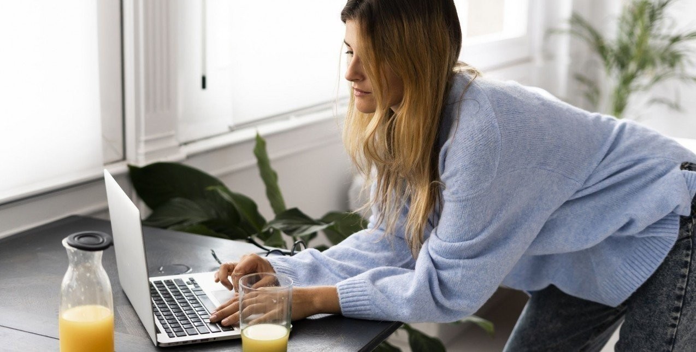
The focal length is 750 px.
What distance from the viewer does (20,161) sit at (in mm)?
1695

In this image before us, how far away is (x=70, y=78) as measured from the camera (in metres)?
1.77

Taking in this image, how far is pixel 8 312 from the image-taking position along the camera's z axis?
46.9 inches

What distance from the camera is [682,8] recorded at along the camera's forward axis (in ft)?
14.4

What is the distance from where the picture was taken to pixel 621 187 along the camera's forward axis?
148 cm

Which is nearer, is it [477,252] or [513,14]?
[477,252]

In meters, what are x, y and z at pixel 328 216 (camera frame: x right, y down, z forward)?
(-0.06, 0.11, 2.13)

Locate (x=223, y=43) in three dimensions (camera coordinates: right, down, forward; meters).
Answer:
(-0.37, -0.39, 2.22)

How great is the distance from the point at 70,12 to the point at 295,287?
0.94 meters

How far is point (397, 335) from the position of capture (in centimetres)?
270

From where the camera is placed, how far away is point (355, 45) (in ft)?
4.22

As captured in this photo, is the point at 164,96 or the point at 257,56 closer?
the point at 164,96

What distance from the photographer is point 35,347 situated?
3.50ft

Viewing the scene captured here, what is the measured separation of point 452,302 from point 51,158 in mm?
1052

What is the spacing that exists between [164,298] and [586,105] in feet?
13.1

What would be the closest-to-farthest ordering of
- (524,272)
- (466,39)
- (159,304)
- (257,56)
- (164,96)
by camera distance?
1. (159,304)
2. (524,272)
3. (164,96)
4. (257,56)
5. (466,39)

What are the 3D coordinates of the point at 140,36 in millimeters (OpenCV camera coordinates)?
(-520, -349, 1879)

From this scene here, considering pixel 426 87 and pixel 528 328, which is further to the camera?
pixel 528 328

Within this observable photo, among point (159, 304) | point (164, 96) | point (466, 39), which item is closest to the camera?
point (159, 304)

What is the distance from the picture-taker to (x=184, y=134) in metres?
2.13

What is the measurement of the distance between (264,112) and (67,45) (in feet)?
2.65

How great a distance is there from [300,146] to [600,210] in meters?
1.28

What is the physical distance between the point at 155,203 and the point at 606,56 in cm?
321
